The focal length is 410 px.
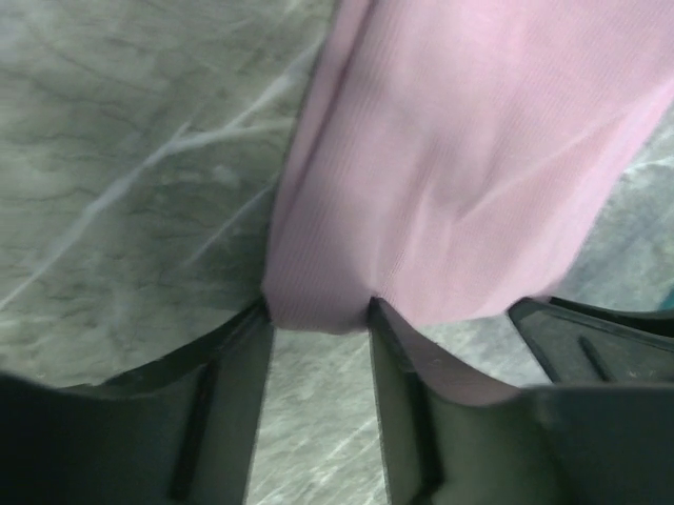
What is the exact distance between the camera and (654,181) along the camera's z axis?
0.896 feet

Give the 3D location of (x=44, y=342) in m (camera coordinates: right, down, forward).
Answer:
(-0.082, 0.025, 0.115)

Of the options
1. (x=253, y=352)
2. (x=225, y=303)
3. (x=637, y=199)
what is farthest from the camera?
(x=637, y=199)

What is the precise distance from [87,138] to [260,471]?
18.8 centimetres

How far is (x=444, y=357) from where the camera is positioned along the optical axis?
9.1 centimetres

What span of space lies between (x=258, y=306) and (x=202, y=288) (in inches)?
0.78

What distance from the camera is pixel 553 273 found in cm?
22.0

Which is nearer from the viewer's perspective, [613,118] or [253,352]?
[253,352]

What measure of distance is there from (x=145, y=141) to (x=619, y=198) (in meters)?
0.28

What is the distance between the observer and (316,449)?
0.771 feet

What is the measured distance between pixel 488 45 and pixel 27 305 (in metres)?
0.15

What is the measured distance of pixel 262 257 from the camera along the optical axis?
0.454 ft

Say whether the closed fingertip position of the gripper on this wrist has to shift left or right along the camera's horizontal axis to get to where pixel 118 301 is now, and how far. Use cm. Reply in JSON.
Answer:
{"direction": "left", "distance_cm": 5.8}

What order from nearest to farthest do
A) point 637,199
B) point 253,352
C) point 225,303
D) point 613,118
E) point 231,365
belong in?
point 231,365 → point 253,352 → point 225,303 → point 613,118 → point 637,199

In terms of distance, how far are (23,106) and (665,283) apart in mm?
550

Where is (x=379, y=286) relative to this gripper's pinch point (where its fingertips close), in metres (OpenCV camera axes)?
(0.023, -0.005, 0.011)

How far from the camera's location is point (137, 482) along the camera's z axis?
0.188 feet

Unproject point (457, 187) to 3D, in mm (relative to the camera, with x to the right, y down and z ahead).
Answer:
(46, -25, 155)

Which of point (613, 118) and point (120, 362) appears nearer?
point (120, 362)

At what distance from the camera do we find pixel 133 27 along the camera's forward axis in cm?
8.7

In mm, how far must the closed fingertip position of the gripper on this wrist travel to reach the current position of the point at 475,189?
75

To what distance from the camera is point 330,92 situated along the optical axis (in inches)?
4.56

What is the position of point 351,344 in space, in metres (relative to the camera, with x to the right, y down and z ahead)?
(0.007, 0.042, 0.194)

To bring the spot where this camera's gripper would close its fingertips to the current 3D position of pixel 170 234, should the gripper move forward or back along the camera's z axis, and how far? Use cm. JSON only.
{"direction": "back", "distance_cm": 3.3}

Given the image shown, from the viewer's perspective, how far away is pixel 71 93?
0.287ft

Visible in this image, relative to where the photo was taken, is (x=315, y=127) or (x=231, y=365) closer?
(x=231, y=365)

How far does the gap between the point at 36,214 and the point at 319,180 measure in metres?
0.07
